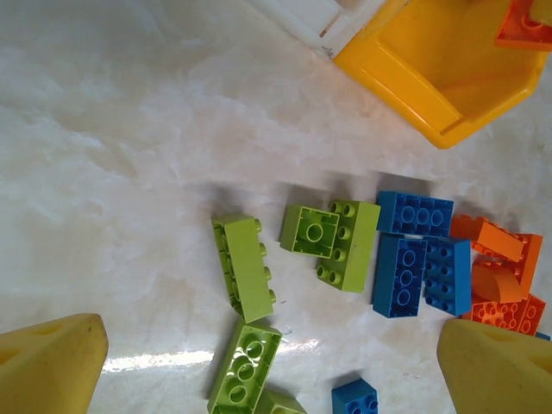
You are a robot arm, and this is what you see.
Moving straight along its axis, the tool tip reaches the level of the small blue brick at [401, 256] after 0.157 m.
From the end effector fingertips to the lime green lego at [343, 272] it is 0.150 m.
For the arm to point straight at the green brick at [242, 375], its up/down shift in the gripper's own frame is 0.134 m down.
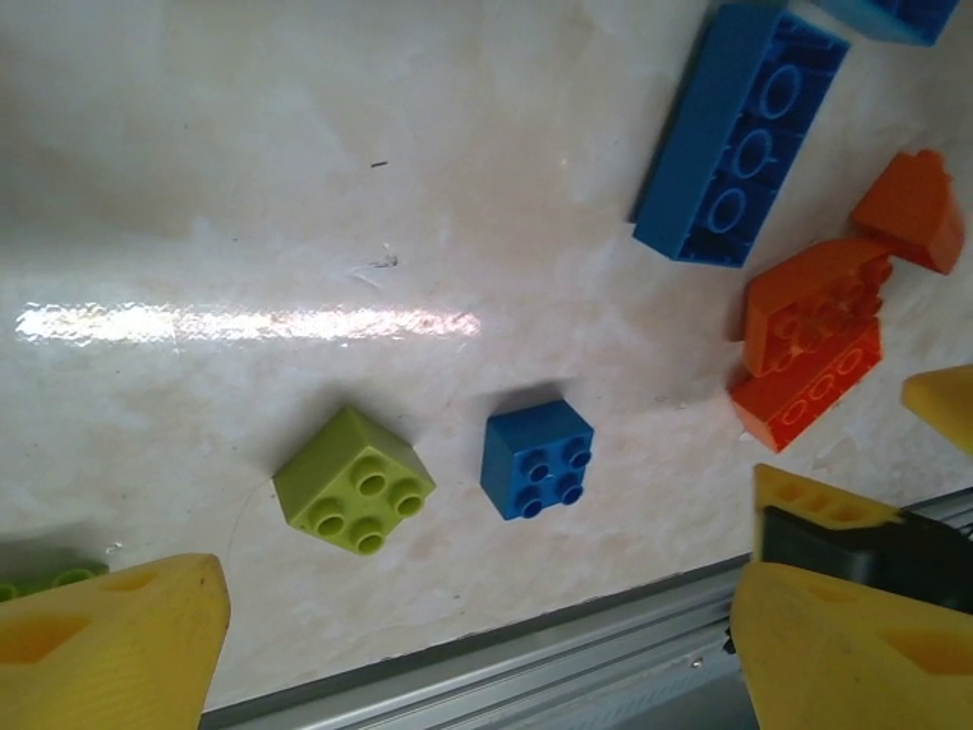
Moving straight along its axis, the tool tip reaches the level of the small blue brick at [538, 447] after 0.093 m.
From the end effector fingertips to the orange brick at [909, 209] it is 0.226 m.
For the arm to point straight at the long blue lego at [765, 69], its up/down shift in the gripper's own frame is 0.075 m up.
